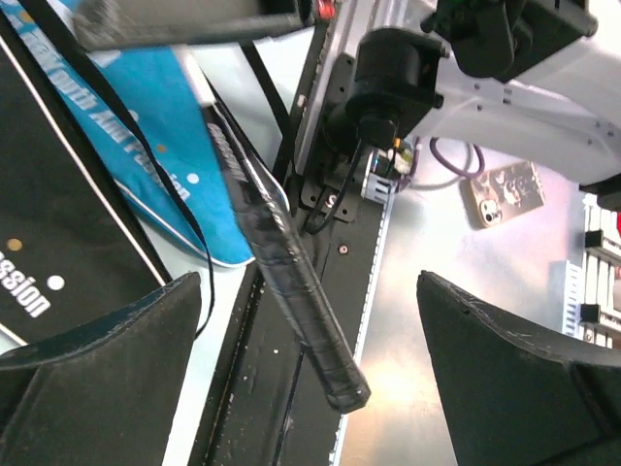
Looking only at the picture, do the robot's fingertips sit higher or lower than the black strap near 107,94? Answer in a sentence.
In the picture, the robot's fingertips appear lower than the black strap near 107,94.
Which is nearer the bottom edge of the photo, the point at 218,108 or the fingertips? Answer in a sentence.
The fingertips are nearer the bottom of the photo than the point at 218,108.
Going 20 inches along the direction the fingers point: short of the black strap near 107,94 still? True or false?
False.
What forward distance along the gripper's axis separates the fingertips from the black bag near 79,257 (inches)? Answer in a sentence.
Along where the gripper points, the separation between its tips and the black bag near 79,257 is 3.4 inches.
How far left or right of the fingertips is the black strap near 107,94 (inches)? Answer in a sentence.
The lateral offset of the black strap near 107,94 from the gripper fingertips is 6.9 inches to the left.
